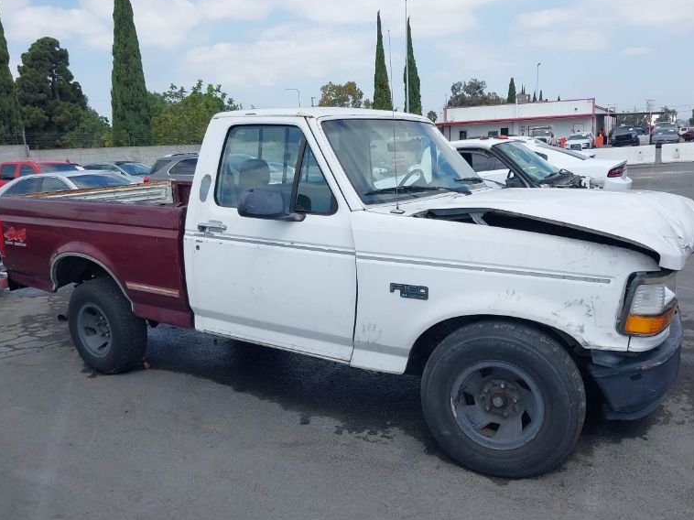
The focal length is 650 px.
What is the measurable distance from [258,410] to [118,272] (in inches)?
63.0

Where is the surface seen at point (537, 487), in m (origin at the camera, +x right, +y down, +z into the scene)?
(1.03, 1.23, 3.54)

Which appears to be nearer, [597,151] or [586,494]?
[586,494]

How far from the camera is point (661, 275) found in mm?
3336

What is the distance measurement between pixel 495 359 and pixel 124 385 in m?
3.22

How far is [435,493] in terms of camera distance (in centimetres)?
352

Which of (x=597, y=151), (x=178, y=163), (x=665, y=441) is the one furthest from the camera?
(x=597, y=151)

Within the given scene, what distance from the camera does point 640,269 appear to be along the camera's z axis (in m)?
3.29

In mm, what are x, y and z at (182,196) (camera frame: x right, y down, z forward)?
(-1583, -613, 6272)

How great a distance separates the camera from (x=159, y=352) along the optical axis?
6223 millimetres

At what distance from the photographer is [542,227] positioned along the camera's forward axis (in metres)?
3.59

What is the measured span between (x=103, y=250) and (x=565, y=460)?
12.3 ft

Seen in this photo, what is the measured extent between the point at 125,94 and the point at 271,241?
33.2 meters

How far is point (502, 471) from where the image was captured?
3.60m

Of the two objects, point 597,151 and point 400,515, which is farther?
point 597,151

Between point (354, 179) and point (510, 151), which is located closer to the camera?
point (354, 179)

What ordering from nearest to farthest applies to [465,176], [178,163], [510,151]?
[465,176] → [510,151] → [178,163]

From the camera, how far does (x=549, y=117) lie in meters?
59.4

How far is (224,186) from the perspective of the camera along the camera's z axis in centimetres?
459

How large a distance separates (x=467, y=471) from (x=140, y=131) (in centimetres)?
3440

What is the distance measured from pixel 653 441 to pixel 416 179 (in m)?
2.23

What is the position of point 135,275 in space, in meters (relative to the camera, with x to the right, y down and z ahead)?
(-1.64, 0.12, 5.05)

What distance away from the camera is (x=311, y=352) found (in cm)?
425
